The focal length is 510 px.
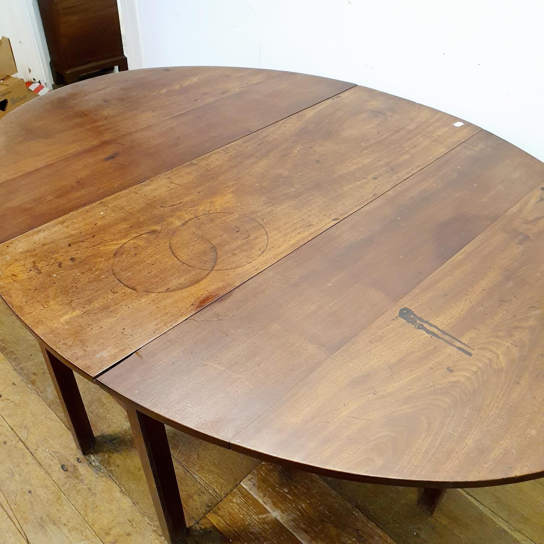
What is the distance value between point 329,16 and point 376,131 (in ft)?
1.72

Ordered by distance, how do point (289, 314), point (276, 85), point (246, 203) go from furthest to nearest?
1. point (276, 85)
2. point (246, 203)
3. point (289, 314)

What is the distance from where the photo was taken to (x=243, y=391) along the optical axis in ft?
2.12

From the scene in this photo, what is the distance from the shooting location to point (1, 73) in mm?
2660

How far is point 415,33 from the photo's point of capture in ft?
4.37

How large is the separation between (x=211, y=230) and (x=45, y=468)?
2.67 ft

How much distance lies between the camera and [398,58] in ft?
4.60

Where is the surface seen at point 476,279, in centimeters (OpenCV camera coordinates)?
(32, 1, 81)

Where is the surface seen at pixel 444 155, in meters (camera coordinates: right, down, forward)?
(0.37, -0.25, 1.10)

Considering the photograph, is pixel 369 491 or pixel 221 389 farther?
pixel 369 491

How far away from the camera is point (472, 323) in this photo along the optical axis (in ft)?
2.40

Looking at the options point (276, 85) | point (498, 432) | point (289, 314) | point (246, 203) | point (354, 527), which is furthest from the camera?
point (276, 85)

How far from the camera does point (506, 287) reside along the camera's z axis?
0.79 meters

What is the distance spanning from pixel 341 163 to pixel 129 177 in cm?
44

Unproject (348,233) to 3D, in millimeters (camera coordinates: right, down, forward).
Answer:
(133, -67, 897)

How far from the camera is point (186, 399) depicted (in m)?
0.64

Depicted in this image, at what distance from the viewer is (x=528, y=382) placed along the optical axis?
655 millimetres

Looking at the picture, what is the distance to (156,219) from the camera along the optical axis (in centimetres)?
92

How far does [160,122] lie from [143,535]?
946mm

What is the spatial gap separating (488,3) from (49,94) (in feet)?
3.55

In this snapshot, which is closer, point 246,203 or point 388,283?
point 388,283

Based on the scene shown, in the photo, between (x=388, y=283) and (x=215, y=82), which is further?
(x=215, y=82)

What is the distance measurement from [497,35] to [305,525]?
1.21 meters
